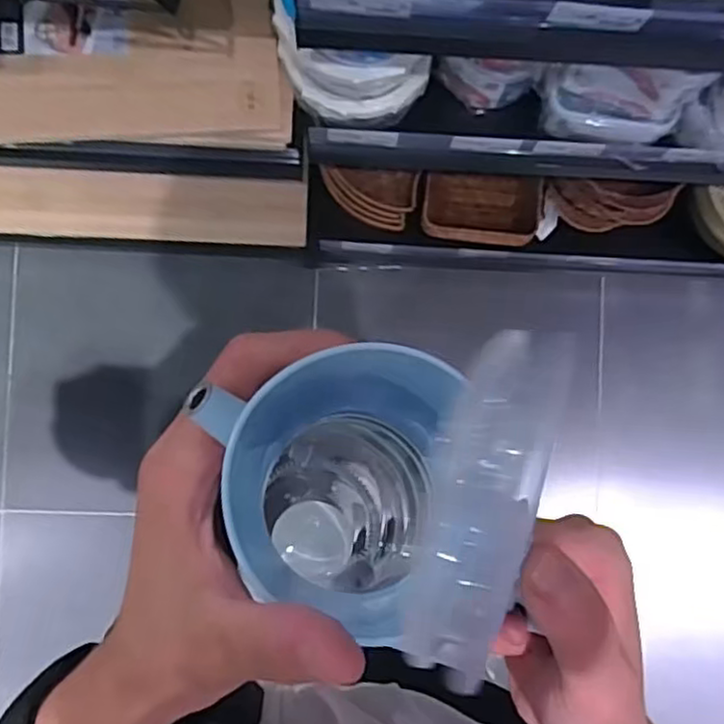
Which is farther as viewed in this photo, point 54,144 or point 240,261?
point 240,261

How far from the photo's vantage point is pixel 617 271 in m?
1.414

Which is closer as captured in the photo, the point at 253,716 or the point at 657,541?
the point at 253,716

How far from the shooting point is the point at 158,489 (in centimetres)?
20.4

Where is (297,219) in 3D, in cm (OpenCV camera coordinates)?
(-11.3, -24.8, 127.0)

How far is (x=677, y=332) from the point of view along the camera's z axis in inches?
57.61

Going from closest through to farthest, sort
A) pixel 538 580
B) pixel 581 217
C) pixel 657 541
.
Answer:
pixel 538 580, pixel 581 217, pixel 657 541

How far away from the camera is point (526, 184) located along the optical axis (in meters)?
1.249

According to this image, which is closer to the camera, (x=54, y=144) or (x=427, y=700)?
(x=427, y=700)

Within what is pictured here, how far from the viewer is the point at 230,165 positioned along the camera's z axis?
42.20 inches

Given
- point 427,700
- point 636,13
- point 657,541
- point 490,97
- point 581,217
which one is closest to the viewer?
point 427,700

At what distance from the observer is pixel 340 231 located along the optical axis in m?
1.281

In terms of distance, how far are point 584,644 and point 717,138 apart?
91.4 centimetres

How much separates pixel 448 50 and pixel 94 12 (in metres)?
0.510

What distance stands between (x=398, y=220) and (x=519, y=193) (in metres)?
0.227

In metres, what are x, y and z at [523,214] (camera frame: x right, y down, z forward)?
(0.286, -0.251, 1.225)

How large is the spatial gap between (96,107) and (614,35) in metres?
0.683

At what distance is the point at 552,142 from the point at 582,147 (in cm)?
4.4

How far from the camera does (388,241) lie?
1276 mm

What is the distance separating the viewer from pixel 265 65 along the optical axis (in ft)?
3.155

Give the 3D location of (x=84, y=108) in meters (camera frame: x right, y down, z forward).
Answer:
(-0.383, -0.344, 0.995)

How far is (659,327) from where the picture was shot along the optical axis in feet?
4.794

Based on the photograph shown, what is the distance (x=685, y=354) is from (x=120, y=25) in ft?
4.023
